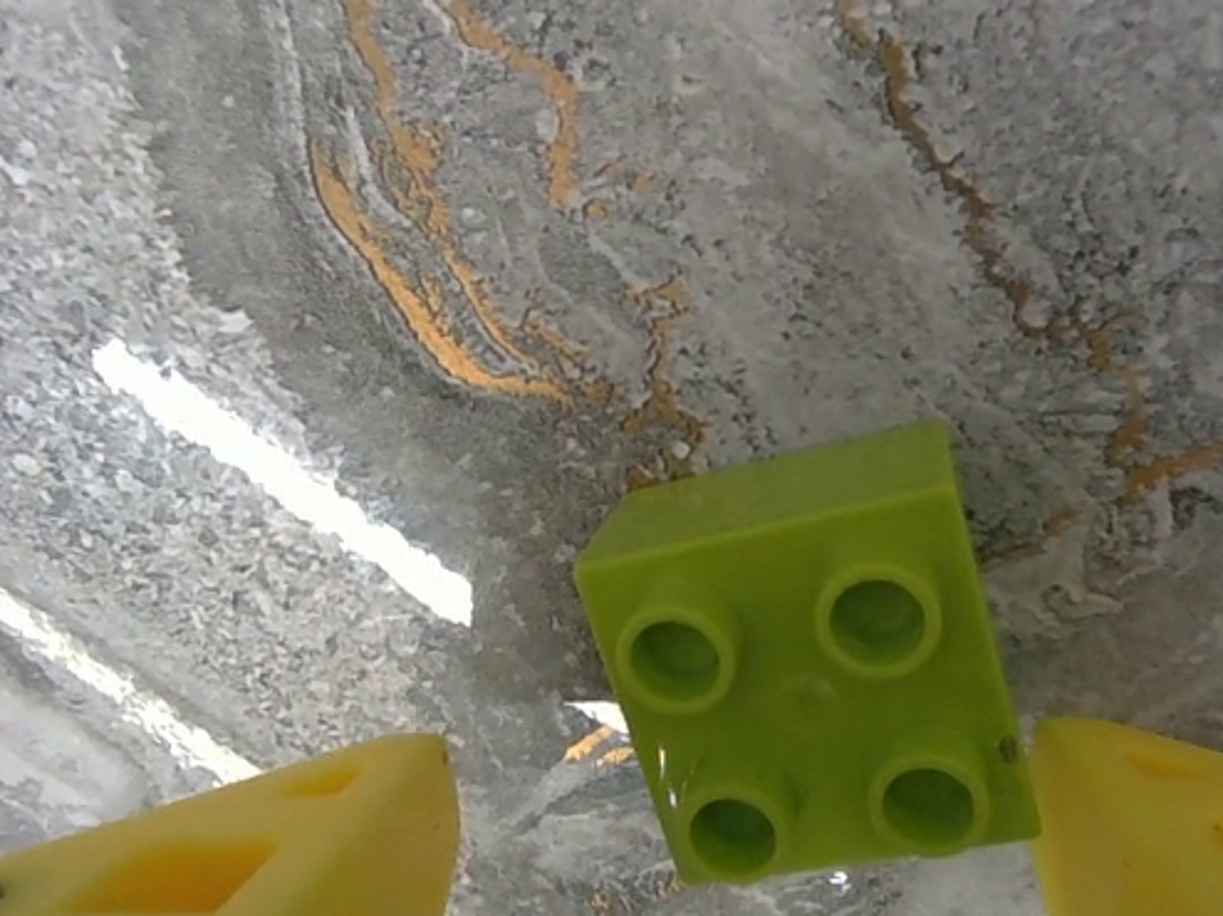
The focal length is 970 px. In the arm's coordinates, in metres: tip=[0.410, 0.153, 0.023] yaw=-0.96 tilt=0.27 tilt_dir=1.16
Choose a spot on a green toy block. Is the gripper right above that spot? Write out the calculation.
Green toy block: pixel (788, 612)
Going straight down, the gripper lands at: (739, 770)
Error right in the image ≈ 0.006 m
Error up in the image ≈ 0.023 m
Image right, in the arm's axes = (cos(yaw), sin(yaw)) = (cos(-0.96), sin(-0.96)) = (0.574, -0.819)
Image up, in the arm's axes = (-sin(yaw), cos(yaw)) = (0.819, 0.574)
Move = error right · image right + error up · image up = 0.006 · (0.574, -0.819) + 0.023 · (0.819, 0.574) = (0.022, 0.008) m
New position = tip + move = (0.410, 0.153) + (0.022, 0.008) = (0.432, 0.161) m
Length of the move = √(0.022² + 0.008²) = 0.023 m
Lined up (within 0.02 m)? 0.023 ≥ 0.02, so no
